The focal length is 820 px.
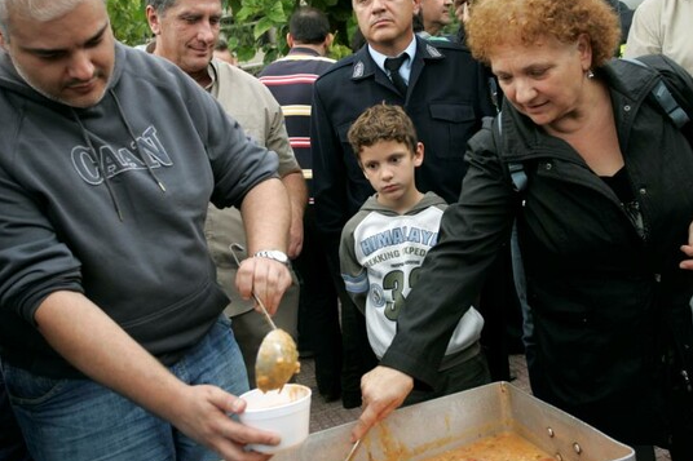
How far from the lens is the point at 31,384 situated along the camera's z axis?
76.5 inches

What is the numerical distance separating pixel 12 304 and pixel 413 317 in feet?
3.37

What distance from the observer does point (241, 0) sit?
19.2 feet

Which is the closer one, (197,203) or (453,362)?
(197,203)

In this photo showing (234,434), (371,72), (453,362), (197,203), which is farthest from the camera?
(371,72)

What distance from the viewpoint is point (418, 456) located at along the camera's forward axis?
2.11m

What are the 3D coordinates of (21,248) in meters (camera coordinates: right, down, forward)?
(-0.68, 0.04, 1.72)

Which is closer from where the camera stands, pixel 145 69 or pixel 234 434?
pixel 234 434

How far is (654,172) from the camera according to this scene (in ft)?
7.33

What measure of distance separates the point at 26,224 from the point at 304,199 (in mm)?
1843

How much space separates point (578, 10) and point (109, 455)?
5.45ft

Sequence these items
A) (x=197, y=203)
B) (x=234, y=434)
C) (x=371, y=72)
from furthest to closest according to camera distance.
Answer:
1. (x=371, y=72)
2. (x=197, y=203)
3. (x=234, y=434)

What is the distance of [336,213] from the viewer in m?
3.96

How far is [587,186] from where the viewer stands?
2202mm

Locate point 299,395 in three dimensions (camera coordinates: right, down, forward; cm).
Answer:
(-10, 35, 175)

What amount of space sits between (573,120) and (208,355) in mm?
1208

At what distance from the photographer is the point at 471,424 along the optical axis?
2155mm

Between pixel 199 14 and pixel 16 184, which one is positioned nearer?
pixel 16 184

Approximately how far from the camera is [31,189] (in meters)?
1.77

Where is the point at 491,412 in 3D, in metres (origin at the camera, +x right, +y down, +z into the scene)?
(0.39, 0.48, 2.18)

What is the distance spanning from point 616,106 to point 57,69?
1.47m

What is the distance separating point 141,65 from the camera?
2103mm

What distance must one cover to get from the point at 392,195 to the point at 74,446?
1717 millimetres
